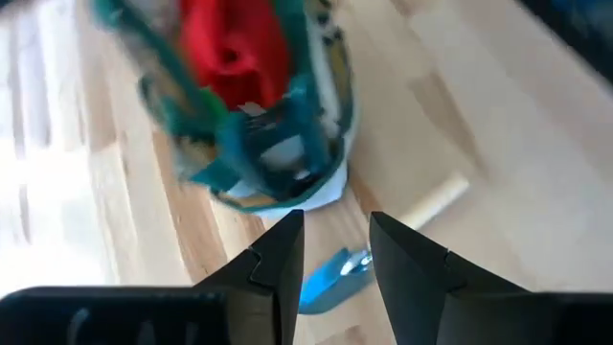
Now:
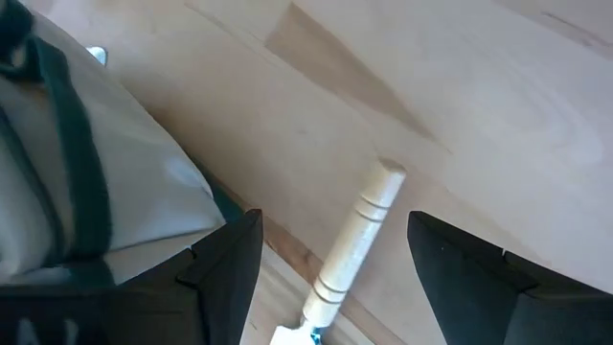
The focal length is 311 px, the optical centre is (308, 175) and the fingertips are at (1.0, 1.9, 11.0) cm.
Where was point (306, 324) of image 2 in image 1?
[363, 251]
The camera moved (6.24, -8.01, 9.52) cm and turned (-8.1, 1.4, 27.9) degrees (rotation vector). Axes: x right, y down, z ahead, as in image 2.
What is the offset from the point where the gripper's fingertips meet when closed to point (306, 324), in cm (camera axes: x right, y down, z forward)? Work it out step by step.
In image 1: (363, 251)
Lens distortion: small
Without the rotation = (363, 251) rotated by (8.1, -1.4, -27.9) degrees = (373, 175)
Shift in y = 175 - 324 = -149 px
Pixels from centre = 175 - 175 = 0 px
Depth = (focal length × move down - pixels from centre × move ahead) / shift = (311 × (-8.01) - 0 × 9.52) / (-149) = (-2491.11 - 0) / (-149) = -2491.11 / (-149) = 16.7 cm
Right of the camera = (x - centre x) × depth / focal length = (306 - 308) × 16.7 / 311 = -0.1 cm
Down from the camera = (y - centre y) × depth / focal length = (324 - 175) × 16.7 / 311 = 8.0 cm
Offset = (right, down, depth) - fingertips = (-0.1, 8.0, 16.7) - (1.0, 1.9, 11.0) = (-1.1, 6.1, 5.7) cm
Would the fingertips close on that exact spot? no
